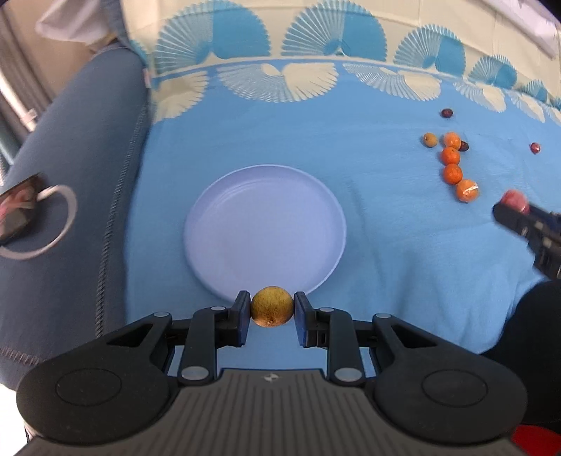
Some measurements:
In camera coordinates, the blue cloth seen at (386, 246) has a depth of 328 millimetres.
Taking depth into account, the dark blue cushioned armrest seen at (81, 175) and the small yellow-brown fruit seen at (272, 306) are 306 millimetres apart.
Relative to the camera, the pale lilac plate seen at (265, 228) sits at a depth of 345 millimetres.
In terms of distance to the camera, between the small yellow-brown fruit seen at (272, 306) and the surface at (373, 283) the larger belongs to the surface at (373, 283).
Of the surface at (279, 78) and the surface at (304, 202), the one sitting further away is the surface at (279, 78).
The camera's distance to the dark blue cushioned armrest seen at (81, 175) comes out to 266 millimetres.
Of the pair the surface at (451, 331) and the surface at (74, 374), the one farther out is the surface at (451, 331).
